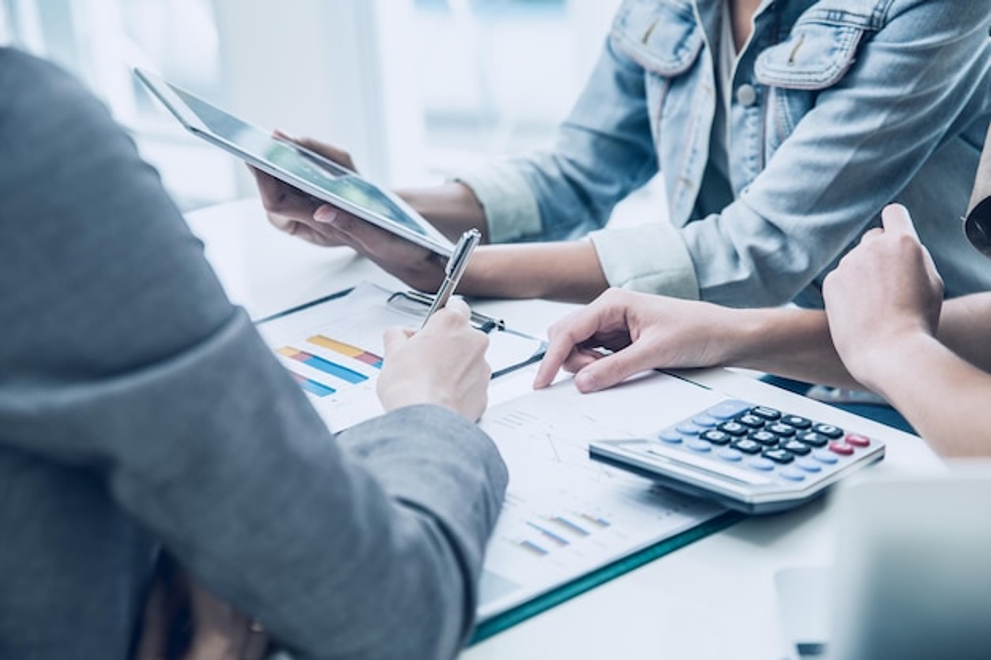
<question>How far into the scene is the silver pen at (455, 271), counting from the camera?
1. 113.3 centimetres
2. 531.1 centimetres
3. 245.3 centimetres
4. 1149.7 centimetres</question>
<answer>1</answer>
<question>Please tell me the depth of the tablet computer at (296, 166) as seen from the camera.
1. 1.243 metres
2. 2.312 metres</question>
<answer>1</answer>
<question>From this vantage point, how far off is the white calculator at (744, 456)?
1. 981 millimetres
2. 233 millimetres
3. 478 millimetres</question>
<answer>1</answer>
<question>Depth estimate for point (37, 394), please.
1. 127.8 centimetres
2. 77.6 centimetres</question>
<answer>2</answer>
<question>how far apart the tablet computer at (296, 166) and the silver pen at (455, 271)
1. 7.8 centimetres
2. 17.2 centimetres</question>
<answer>2</answer>
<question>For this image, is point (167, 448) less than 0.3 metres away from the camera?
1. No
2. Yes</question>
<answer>1</answer>
